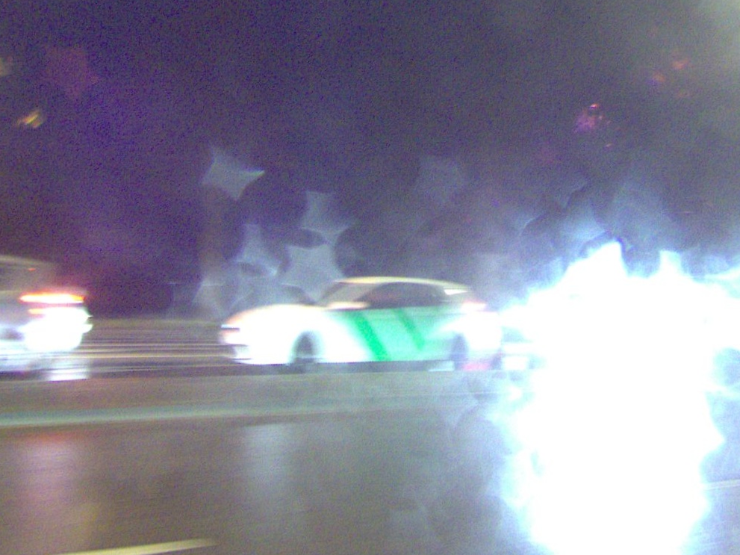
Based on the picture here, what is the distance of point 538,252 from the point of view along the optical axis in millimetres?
40966

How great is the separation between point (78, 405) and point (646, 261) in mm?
39848

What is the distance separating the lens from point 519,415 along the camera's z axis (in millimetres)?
7671

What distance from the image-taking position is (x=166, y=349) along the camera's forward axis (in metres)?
12.7

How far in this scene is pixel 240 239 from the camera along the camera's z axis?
36.4 meters

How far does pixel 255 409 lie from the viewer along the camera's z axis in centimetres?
767

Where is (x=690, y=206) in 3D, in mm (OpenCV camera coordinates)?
(19464, -4161, 44401)

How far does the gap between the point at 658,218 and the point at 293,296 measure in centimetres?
3573

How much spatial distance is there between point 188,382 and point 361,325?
3.44 meters

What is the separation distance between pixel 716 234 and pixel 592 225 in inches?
323

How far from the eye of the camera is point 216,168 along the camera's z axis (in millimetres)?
24633

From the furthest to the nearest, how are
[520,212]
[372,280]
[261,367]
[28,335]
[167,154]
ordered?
[520,212] → [167,154] → [372,280] → [261,367] → [28,335]

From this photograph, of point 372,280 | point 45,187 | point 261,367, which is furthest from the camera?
point 45,187

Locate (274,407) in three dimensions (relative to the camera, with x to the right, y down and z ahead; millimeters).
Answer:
(-1003, 1316, 7741)

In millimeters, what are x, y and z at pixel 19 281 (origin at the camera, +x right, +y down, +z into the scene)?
(-4594, 61, 9700)

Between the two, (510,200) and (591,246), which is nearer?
(510,200)

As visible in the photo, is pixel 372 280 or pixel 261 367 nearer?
pixel 261 367

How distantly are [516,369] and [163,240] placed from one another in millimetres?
27506

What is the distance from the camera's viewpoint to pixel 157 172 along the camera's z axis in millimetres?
23200

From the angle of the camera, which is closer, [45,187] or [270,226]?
[270,226]

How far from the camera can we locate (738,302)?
48.9 ft

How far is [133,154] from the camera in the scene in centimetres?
2432

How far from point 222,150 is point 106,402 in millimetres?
15778
